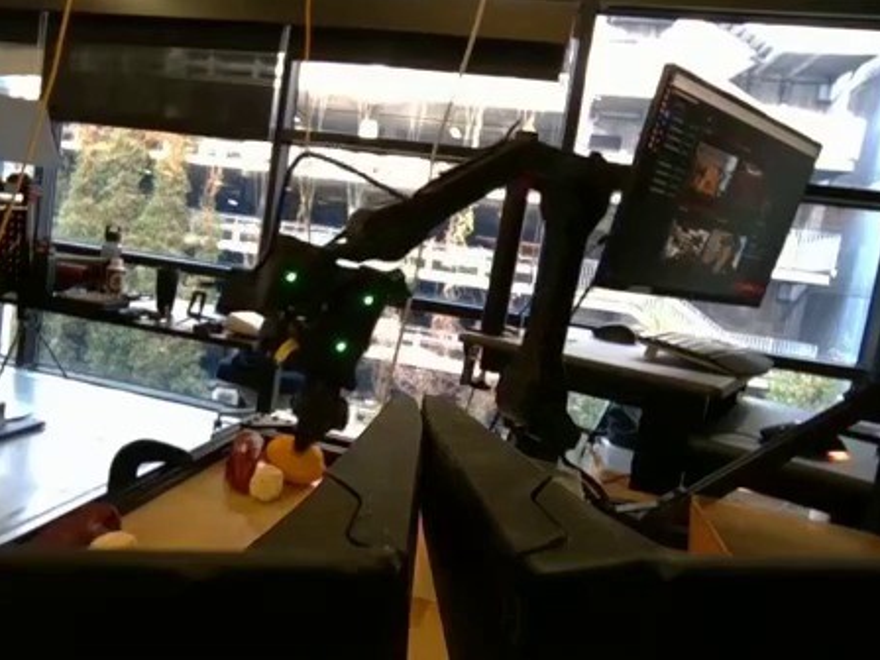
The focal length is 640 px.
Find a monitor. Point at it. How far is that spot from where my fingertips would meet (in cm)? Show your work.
Where the fingertips would meet: pixel (422, 424), depth ≈ 11.0 cm
Monitor: pixel (721, 162), depth ≈ 108.5 cm
Forward = object depth − fingertip depth = 108.5 − 11.0 = 97.5 cm
Right of the fingertips ≈ 60.5 cm
Down from the fingertips ≈ -27.8 cm
Distance = √(forward² + right² + down²) = √(97.5² + 60.5² + (-27.8)²) = 118.1 cm
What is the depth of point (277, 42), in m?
3.331
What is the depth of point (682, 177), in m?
1.036
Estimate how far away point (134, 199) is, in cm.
355.0
